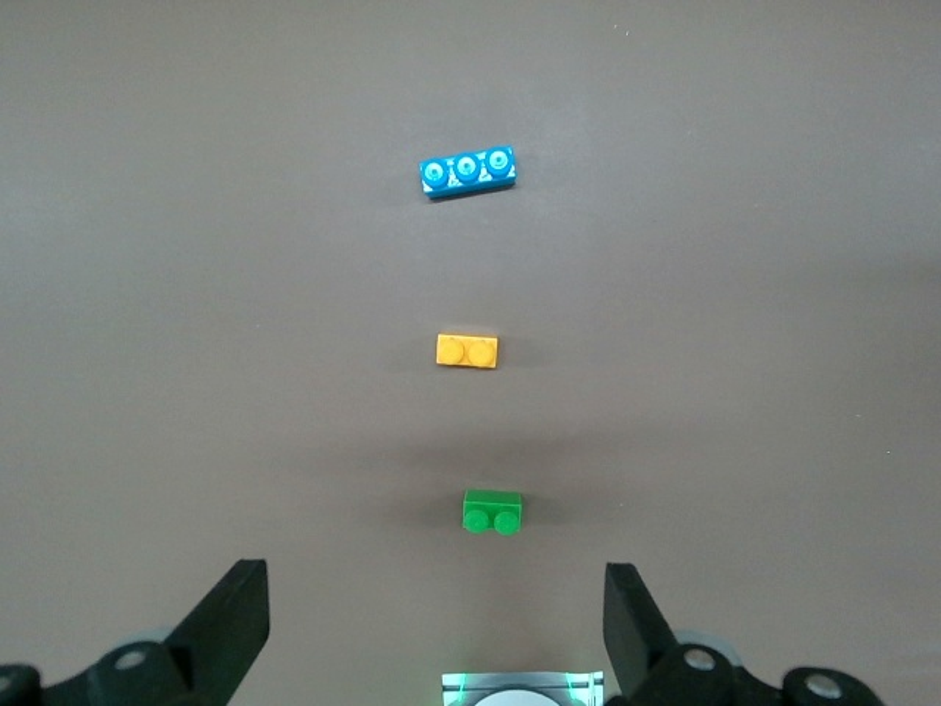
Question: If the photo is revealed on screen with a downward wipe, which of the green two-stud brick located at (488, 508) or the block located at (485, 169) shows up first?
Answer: The block

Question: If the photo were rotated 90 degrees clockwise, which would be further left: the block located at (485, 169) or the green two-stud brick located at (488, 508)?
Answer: The green two-stud brick

